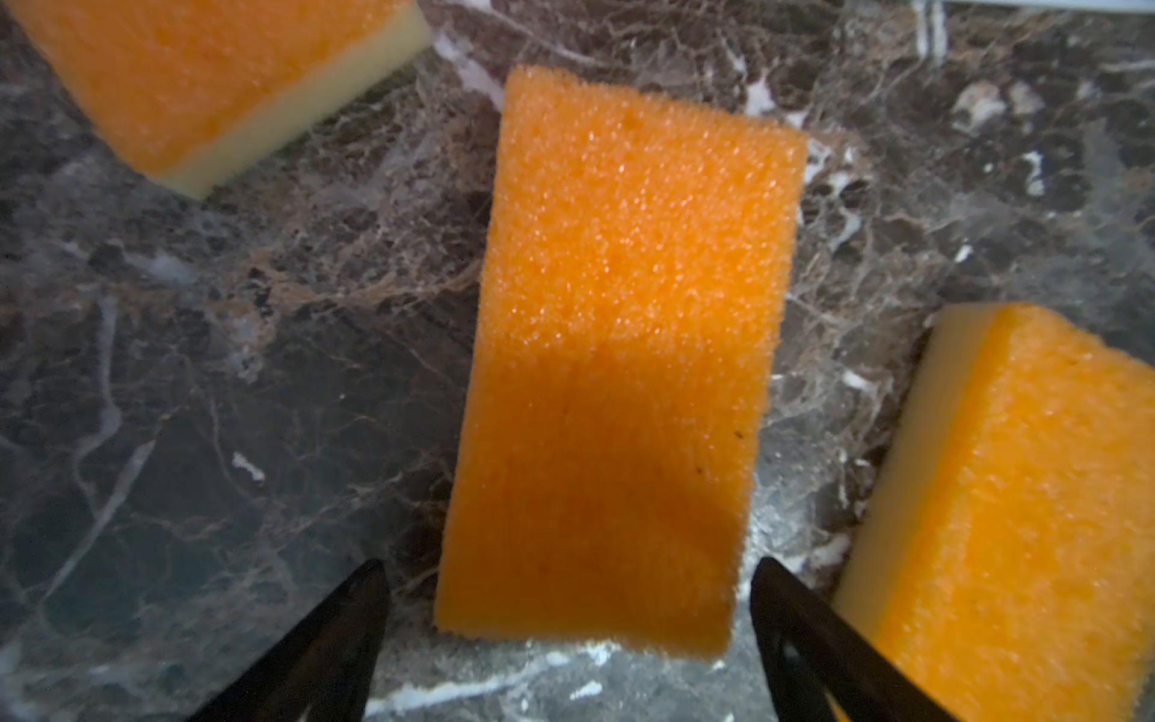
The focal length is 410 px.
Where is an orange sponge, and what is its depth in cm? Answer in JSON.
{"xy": [635, 279], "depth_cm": 8.9}
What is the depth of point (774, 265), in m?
0.091
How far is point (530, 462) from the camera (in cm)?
8.7
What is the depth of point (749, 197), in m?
0.090
